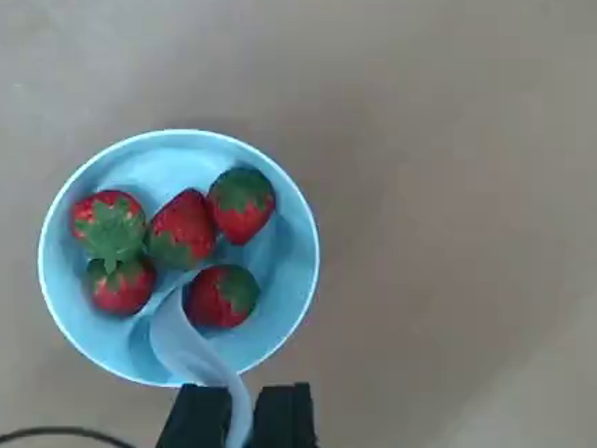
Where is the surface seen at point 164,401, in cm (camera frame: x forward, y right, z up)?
(29.7, -7.5, -10.0)

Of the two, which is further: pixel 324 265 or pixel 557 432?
pixel 557 432

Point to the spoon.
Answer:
(195,356)

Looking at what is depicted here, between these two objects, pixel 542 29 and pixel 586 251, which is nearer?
pixel 542 29

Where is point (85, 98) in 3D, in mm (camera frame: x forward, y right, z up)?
(248, -99, 58)

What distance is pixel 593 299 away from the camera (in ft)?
1.138

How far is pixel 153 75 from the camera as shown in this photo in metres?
0.252

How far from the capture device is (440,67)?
0.284m

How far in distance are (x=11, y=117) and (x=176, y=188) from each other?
8.1cm

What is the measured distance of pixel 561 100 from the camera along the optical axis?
30.5 cm

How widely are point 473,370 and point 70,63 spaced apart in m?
0.288

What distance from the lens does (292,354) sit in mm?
307

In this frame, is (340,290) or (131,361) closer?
(131,361)

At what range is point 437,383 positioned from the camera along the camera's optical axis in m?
0.336

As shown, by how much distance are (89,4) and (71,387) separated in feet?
0.634

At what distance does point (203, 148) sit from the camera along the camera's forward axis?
0.244 metres

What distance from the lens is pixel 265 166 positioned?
0.772 feet

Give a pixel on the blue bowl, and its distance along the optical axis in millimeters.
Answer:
(284, 299), 259 millimeters

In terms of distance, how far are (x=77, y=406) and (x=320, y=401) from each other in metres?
0.139
